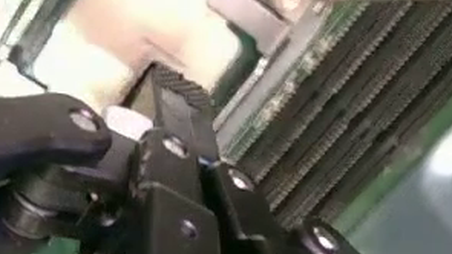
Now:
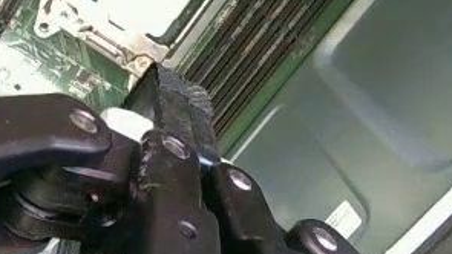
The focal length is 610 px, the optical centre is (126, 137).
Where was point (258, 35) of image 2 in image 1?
[330, 141]
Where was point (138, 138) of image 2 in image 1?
moved
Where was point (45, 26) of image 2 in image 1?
out of view
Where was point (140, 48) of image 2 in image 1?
hidden
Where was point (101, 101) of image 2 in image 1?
hidden
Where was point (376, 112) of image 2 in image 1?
out of view
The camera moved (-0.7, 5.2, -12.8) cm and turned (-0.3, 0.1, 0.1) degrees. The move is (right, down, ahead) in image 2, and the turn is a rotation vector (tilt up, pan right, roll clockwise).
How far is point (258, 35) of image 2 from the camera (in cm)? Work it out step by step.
Same point in image 1: (330, 141)
Lens distortion: small
Corrected for the turn = (330, 141) rotated by (0.3, -0.1, -0.1) degrees = (329, 137)
Shift in y = 137 − 35 = 102 px
Pixels from centre = 137 − 137 = 0 px
Depth = (focal length × move down − pixels from centre × move ahead) ÷ shift = (610 × 5.2 − 0 × (-12.8)) ÷ 102 = (3172 − 0) ÷ 102 = 3172 ÷ 102 = 31.1 cm
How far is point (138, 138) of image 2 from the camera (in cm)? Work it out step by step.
Same point in image 1: it moved, so can't triangulate
Estimated depth ≈ 13.5 cm
